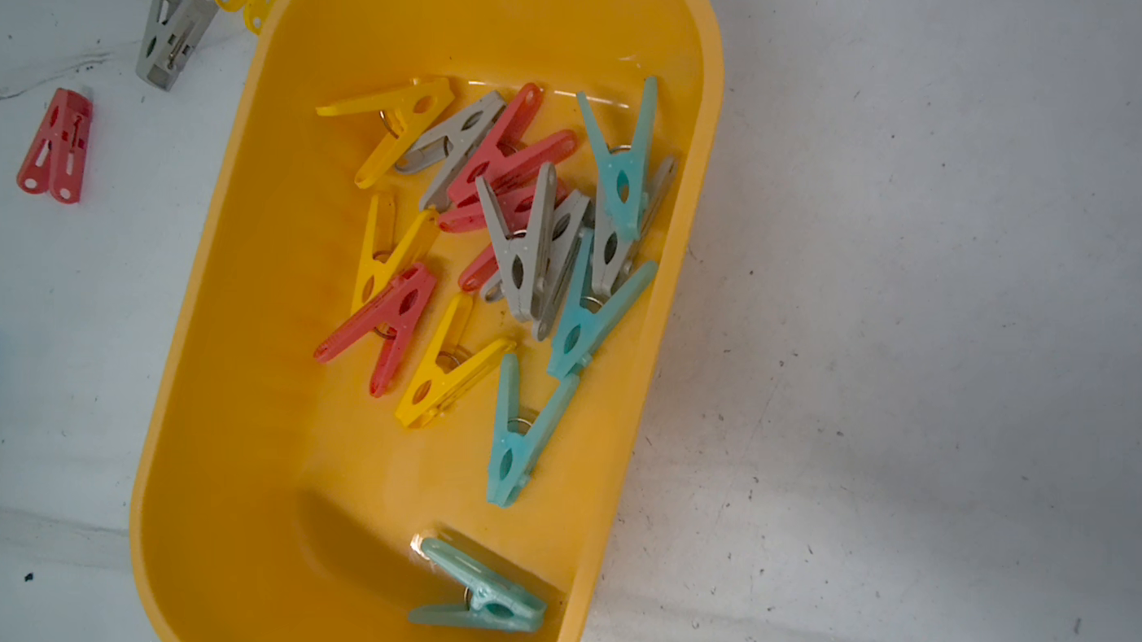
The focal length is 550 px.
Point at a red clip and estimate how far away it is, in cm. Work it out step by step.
Pixel: (54, 160)
Endpoints: (47, 191), (75, 93)
Size in pixels = √((75 - 47)² + (191 - 93)²) = 102 px
True size ≈ 5.4 cm
Depth = focal length × true size / size in pixels = 550 × 5.4 / 102 = 29.1 cm
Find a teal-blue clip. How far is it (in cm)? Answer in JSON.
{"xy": [500, 604], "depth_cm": 21.5}
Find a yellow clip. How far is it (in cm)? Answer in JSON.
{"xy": [408, 106], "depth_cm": 23.0}
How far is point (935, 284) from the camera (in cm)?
19.6
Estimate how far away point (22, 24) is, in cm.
32.4
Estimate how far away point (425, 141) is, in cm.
23.5
